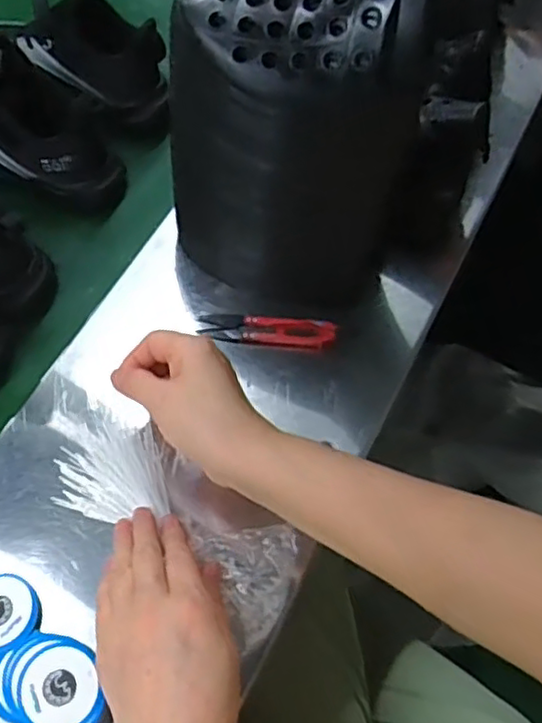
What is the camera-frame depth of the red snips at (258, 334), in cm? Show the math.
Opposite edges: (198, 328), (337, 336)
Physical size across the view ≈ 10.6 cm
Apparent size = √((337 - 198)² + (336 - 328)²) = 139 px
Focal length ≈ 660 px
Depth = focal length · physical size / apparent size = 660 · 10.6 / 139 = 50.3 cm
